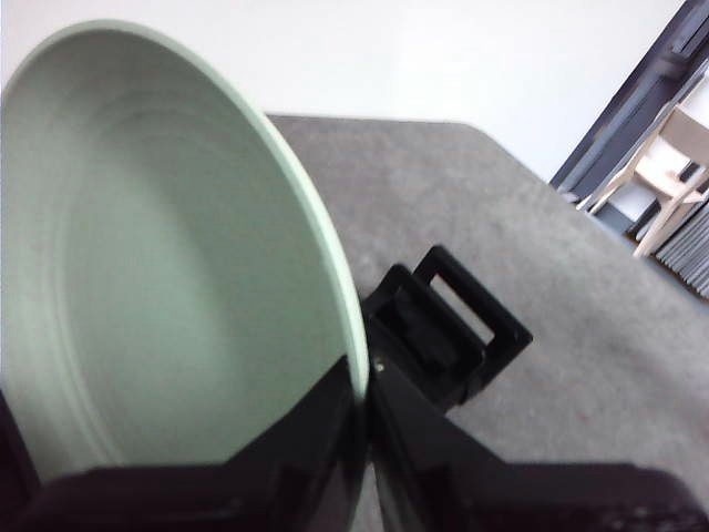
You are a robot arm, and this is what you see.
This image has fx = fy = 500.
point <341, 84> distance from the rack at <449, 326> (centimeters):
47.8
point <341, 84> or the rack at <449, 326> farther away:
point <341, 84>
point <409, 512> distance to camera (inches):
3.1
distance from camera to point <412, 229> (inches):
24.5
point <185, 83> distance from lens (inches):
5.7
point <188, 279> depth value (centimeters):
17.8
